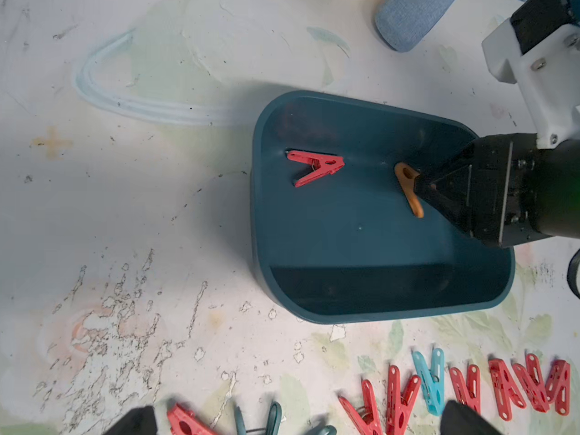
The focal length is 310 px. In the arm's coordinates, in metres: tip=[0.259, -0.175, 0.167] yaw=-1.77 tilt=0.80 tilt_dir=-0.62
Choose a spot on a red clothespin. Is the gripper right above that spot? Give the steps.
Red clothespin: pixel (187, 428)
Going straight down, the gripper lands at: (219, 355)
Offset right in the picture ≈ -0.020 m
Offset up in the picture ≈ -0.044 m
Picture right, in the arm's axes = (cos(yaw), sin(yaw)) = (cos(-1.77), sin(-1.77)) = (-0.198, -0.980)
Picture up, in the arm's axes = (-sin(yaw), cos(yaw)) = (0.980, -0.198)
Move = offset right · picture right + offset up · picture up = -0.020 · (-0.198, -0.980) + (-0.044) · (0.980, -0.198) = (-0.039, 0.028) m
Target = tip + move = (0.259, -0.175) + (-0.039, 0.028) = (0.220, -0.147) m
Length of the move = √((-0.039)² + 0.028²) = 0.048 m
Lined up (within 0.02 m)? 0.048 ≥ 0.02, so no
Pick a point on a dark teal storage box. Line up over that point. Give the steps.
Dark teal storage box: pixel (348, 260)
Going straight down, the gripper lands at: (219, 355)
Offset right in the picture ≈ 0.114 m
Offset up in the picture ≈ 0.076 m
Picture right, in the arm's axes = (cos(yaw), sin(yaw)) = (cos(-1.77), sin(-1.77)) = (-0.198, -0.980)
Picture up, in the arm's axes = (-sin(yaw), cos(yaw)) = (0.980, -0.198)
Move = offset right · picture right + offset up · picture up = 0.114 · (-0.198, -0.980) + 0.076 · (0.980, -0.198) = (0.052, -0.127) m
Target = tip + move = (0.259, -0.175) + (0.052, -0.127) = (0.311, -0.302) m
Length of the move = √(0.052² + (-0.127)²) = 0.137 m
Already lined up (within 0.02 m)? 0.137 ≥ 0.02, so no
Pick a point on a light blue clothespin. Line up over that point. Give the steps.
Light blue clothespin: pixel (433, 379)
Going straight down, the gripper lands at: (219, 355)
Offset right in the picture ≈ 0.200 m
Offset up in the picture ≈ -0.028 m
Picture right, in the arm's axes = (cos(yaw), sin(yaw)) = (cos(-1.77), sin(-1.77)) = (-0.198, -0.980)
Picture up, in the arm's axes = (-sin(yaw), cos(yaw)) = (0.980, -0.198)
Move = offset right · picture right + offset up · picture up = 0.200 · (-0.198, -0.980) + (-0.028) · (0.980, -0.198) = (-0.067, -0.190) m
Target = tip + move = (0.259, -0.175) + (-0.067, -0.190) = (0.192, -0.365) m
Length of the move = √((-0.067)² + (-0.190)²) = 0.201 m
Already lined up (within 0.02 m)? 0.201 ≥ 0.02, so no
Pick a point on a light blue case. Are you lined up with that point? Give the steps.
Light blue case: pixel (418, 2)
Going straight down, the gripper lands at: (219, 355)
Offset right in the picture ≈ 0.197 m
Offset up in the picture ≈ 0.358 m
Picture right, in the arm's axes = (cos(yaw), sin(yaw)) = (cos(-1.77), sin(-1.77)) = (-0.198, -0.980)
Picture up, in the arm's axes = (-sin(yaw), cos(yaw)) = (0.980, -0.198)
Move = offset right · picture right + offset up · picture up = 0.197 · (-0.198, -0.980) + 0.358 · (0.980, -0.198) = (0.312, -0.264) m
Target = tip + move = (0.259, -0.175) + (0.312, -0.264) = (0.571, -0.439) m
Length of the move = √(0.312² + (-0.264)²) = 0.409 m
Lined up (within 0.02 m)? 0.409 ≥ 0.02, so no
